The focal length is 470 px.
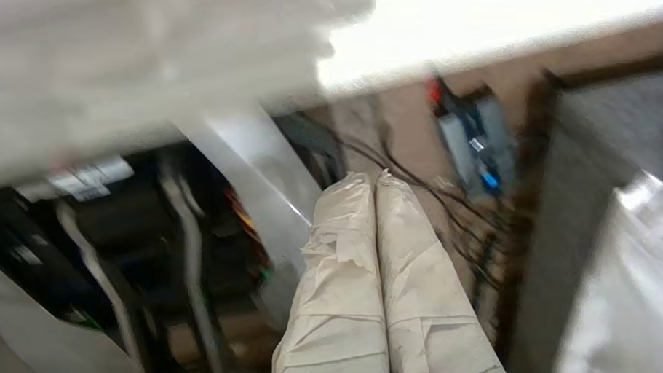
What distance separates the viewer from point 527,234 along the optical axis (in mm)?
983

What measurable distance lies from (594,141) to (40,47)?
67.5cm

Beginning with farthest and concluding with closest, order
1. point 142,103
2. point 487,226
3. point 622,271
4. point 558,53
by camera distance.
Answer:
point 487,226, point 558,53, point 622,271, point 142,103

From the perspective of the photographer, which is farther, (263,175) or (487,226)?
(487,226)

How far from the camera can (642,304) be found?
606 millimetres

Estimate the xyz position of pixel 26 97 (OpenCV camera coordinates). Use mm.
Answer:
(-286, -83, 445)

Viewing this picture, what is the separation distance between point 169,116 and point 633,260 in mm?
593

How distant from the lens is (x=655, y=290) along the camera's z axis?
0.580 meters

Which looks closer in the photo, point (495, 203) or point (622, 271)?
point (622, 271)

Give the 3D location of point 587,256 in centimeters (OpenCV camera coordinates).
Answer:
(39.1, 10.8, 71.0)

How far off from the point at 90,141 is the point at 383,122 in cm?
48.9

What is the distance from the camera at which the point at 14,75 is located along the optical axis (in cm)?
43.2

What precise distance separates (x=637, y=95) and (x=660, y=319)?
12.65 inches

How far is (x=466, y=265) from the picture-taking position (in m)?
1.056

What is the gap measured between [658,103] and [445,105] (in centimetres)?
30.7

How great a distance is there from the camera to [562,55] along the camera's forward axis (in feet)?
2.601

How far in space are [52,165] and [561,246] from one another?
0.766 m

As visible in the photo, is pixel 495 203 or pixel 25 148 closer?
pixel 25 148

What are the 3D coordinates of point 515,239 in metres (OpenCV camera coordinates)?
(0.396, 0.114, 1.004)

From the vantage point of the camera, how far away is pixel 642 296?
60.1 cm

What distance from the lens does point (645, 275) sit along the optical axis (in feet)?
1.920

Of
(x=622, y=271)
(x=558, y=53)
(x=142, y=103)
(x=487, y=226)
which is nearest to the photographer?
(x=142, y=103)

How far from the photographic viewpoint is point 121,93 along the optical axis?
0.459 meters
